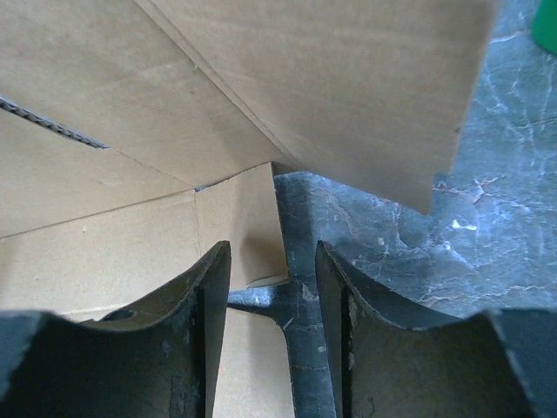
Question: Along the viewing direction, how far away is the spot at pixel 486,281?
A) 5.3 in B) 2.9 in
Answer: A) 5.3 in

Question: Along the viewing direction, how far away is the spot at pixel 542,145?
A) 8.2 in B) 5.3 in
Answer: B) 5.3 in

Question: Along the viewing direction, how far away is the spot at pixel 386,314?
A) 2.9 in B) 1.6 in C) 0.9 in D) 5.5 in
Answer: A) 2.9 in

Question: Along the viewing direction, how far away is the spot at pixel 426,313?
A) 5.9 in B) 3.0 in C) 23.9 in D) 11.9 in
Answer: B) 3.0 in

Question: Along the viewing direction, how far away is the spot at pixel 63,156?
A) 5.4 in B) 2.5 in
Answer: A) 5.4 in

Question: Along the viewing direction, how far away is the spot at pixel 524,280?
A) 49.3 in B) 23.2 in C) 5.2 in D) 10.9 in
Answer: C) 5.2 in

